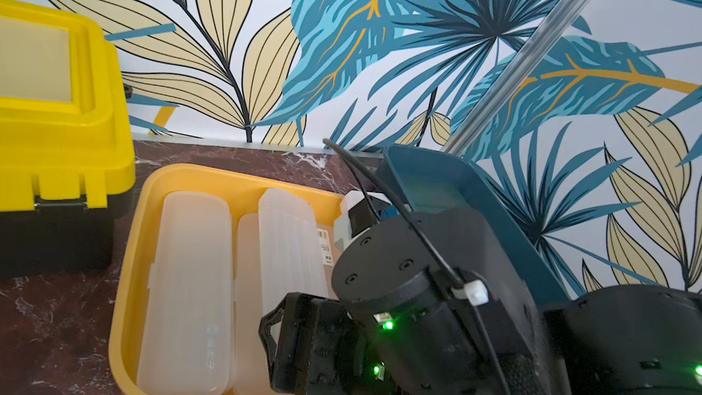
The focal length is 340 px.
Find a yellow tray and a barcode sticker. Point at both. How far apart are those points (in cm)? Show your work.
Yellow tray: pixel (236, 187), depth ~ 41.9 cm
Barcode sticker: pixel (323, 232), depth ~ 46.9 cm
Offset across the image ~ 12.4 cm
Depth offset = 46.9 - 41.9 = 5.0 cm
Distance = sqrt(offset across the image**2 + depth offset**2) = sqrt(12.4**2 + 5.0**2) = 13.4 cm
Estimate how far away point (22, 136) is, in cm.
21.4
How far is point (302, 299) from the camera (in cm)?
24.3
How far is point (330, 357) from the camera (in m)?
0.229
